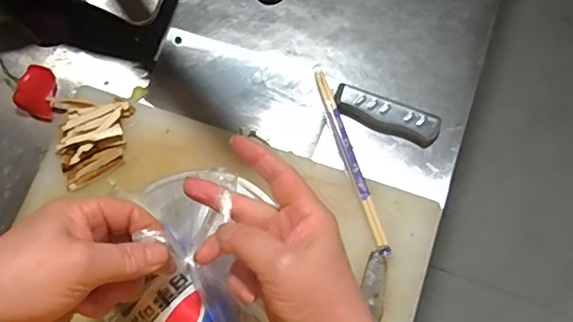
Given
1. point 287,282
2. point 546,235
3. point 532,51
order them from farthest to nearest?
point 532,51, point 546,235, point 287,282

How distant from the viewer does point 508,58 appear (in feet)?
4.974

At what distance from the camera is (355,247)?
496 millimetres

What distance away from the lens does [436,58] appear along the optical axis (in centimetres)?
57.2

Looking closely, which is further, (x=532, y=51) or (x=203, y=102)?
(x=532, y=51)

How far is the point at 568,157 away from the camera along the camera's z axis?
142.3 centimetres

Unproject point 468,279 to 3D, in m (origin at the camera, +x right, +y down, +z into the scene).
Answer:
(0.473, 0.306, 1.335)

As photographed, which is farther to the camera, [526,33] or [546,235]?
[526,33]

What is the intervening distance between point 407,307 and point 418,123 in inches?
7.25

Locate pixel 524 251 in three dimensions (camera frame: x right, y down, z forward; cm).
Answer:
(60.2, 22.9, 130.0)

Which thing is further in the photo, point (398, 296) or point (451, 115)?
point (451, 115)

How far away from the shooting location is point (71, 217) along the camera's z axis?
0.970 ft

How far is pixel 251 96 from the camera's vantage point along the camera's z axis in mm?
547

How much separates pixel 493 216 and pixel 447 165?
2.981 ft

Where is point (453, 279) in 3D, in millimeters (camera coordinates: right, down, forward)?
(439, 310, 1352)

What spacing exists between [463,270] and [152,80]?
1.071 meters

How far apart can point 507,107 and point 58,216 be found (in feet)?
4.673

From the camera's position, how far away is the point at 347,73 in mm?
565

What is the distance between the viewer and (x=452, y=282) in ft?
4.428

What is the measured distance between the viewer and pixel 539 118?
1468 millimetres

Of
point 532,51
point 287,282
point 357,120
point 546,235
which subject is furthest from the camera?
point 532,51

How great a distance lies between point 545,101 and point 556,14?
10.08 inches

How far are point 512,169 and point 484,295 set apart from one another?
0.351 m
